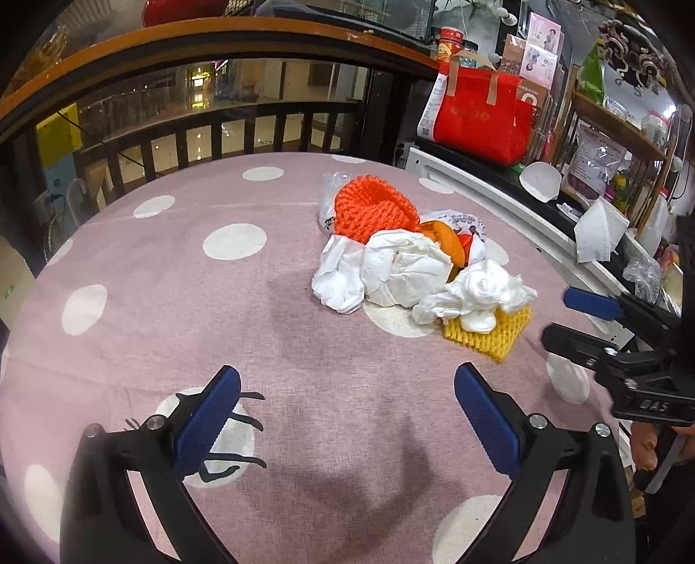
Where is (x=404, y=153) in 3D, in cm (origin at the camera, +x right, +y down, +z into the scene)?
(26.7, -65.8, 113.2)

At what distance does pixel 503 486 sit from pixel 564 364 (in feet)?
0.507

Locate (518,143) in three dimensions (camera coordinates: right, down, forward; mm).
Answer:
(447, -389, 517)

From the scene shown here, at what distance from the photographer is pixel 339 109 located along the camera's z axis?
1.048 meters

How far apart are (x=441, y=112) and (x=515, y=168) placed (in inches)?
10.32

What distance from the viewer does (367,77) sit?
96.7cm

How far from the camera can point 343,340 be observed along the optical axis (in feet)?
0.649

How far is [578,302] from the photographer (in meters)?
0.160

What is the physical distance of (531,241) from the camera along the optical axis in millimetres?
512

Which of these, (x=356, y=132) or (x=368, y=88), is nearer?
(x=368, y=88)

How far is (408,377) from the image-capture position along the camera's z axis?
7.14 inches

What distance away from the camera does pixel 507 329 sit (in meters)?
0.209

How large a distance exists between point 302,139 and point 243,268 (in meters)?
1.087

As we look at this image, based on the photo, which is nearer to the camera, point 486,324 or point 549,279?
point 486,324

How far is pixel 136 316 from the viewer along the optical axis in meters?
0.178

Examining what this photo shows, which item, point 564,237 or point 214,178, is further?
point 564,237

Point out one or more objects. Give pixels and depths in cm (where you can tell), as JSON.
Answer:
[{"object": "foam fruit net", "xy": [374, 208]}, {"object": "crumpled tissues", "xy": [404, 269], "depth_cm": 20.2}, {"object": "tote bag", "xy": [482, 117], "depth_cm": 49.9}]

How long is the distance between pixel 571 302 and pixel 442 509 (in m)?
0.186
